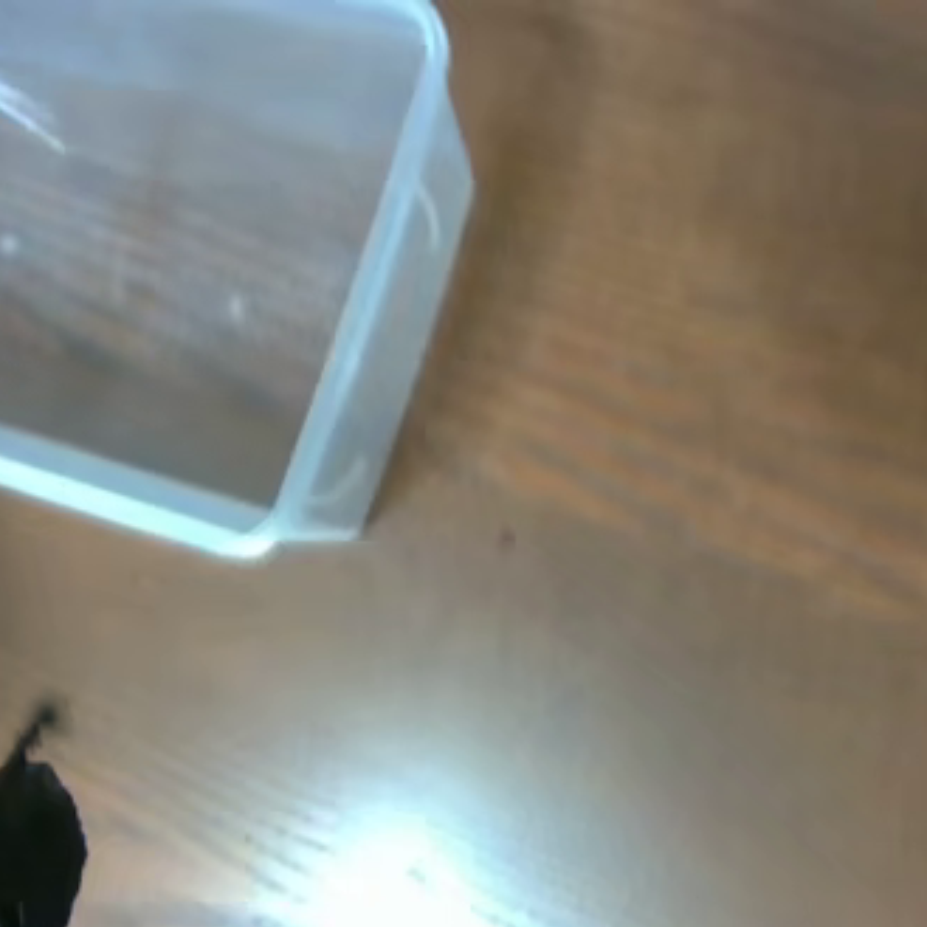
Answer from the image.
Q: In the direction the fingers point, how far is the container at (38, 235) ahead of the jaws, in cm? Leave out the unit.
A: 35.5
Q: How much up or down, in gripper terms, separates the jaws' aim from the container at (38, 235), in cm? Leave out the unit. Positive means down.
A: -1.0
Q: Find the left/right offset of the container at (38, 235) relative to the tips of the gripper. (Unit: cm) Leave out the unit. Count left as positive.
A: +21.7
